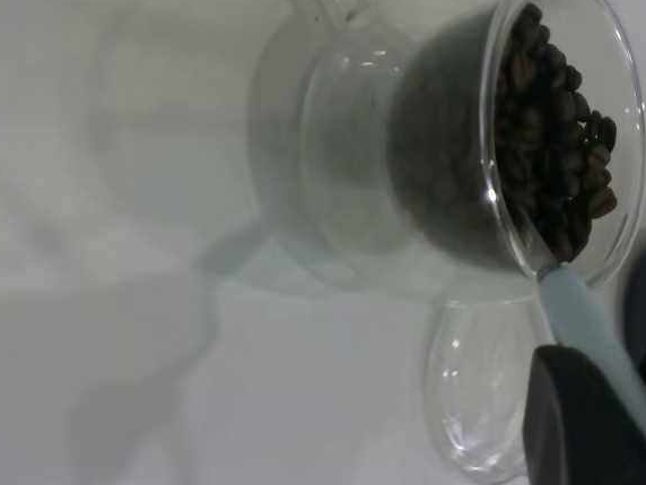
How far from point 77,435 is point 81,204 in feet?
0.20

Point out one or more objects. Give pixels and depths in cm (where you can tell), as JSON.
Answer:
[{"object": "handle", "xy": [604, 346]}, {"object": "beans", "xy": [553, 153], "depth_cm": 20.5}]

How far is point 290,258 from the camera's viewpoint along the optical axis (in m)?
0.23

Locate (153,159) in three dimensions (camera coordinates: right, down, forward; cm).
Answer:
(-4.9, -2.4, 20.1)

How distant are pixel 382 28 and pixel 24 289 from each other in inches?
6.21

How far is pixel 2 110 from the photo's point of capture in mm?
175

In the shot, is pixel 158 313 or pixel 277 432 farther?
pixel 277 432

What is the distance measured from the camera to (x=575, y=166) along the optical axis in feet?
0.68

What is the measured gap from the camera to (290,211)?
0.23 metres

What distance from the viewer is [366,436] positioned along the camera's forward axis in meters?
0.26

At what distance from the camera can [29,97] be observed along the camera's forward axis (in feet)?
0.59

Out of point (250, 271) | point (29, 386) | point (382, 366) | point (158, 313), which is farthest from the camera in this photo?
point (382, 366)

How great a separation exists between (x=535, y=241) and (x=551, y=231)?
15 mm

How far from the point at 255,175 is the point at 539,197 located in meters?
0.09

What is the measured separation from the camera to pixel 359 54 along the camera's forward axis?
251 mm

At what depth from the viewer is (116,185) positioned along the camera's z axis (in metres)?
0.19

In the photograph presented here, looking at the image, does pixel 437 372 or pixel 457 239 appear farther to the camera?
pixel 437 372

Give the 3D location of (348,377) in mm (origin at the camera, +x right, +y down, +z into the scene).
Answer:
(9, 49, 252)
